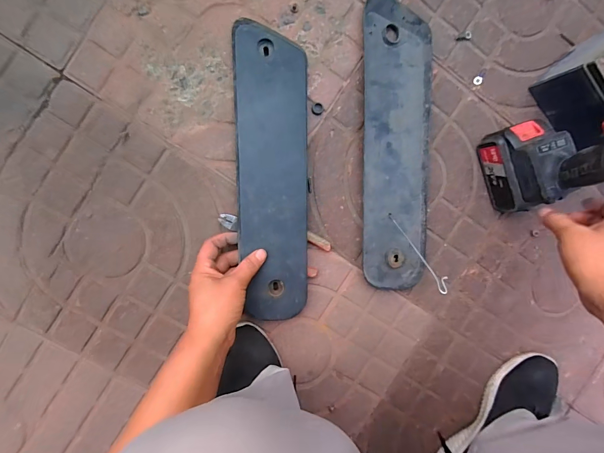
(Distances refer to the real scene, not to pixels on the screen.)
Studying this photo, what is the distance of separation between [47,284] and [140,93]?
0.270 metres

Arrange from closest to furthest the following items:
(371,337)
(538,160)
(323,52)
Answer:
(538,160) < (323,52) < (371,337)

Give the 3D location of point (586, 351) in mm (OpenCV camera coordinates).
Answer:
(466, 204, 546)

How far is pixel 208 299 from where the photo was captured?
14.24 inches

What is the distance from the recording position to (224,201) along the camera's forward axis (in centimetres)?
44.8

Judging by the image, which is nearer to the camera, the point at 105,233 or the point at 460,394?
the point at 105,233

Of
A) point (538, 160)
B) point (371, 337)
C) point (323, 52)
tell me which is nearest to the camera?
point (538, 160)

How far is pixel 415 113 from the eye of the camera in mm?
461

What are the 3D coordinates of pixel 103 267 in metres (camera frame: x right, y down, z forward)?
(-0.258, 0.053, 0.433)

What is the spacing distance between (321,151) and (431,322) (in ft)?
0.992

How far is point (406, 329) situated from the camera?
0.498 m

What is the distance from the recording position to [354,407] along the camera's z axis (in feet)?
1.615

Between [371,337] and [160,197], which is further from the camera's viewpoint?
[371,337]

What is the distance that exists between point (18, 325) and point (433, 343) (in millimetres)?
569

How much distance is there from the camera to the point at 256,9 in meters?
0.432

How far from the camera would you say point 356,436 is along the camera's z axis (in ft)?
1.618

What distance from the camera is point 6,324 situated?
0.422 meters

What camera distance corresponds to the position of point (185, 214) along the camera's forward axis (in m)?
0.444

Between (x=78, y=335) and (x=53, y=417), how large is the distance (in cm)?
12.1

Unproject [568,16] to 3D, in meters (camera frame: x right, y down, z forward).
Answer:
(0.389, -0.305, 0.486)

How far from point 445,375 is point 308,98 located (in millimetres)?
456

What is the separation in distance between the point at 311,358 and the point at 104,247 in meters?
0.320
